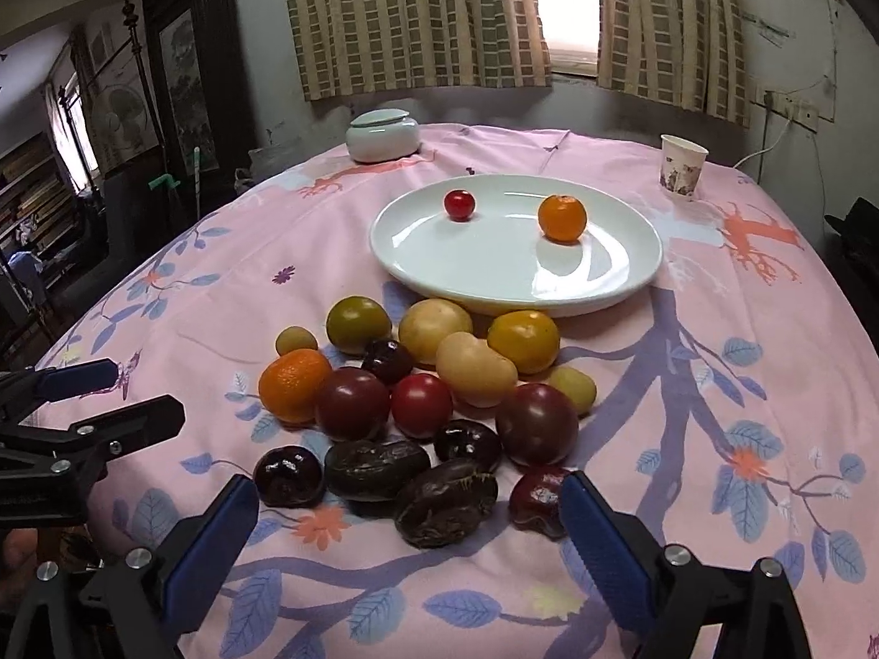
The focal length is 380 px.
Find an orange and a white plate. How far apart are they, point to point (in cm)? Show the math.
Orange: pixel (291, 380), depth ≈ 20.1 cm
White plate: pixel (495, 262), depth ≈ 30.8 cm
Gap across the image ≈ 16.7 cm
Depth gap = 30.8 − 20.1 = 10.7 cm
Straight-line distance = √(gap across the image² + depth gap²) = √(16.7² + 10.7²) = 19.8 cm
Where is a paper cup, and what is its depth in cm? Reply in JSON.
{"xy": [682, 164], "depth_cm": 35.8}
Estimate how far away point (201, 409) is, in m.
0.237
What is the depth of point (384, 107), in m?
1.191
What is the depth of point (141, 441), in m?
0.121
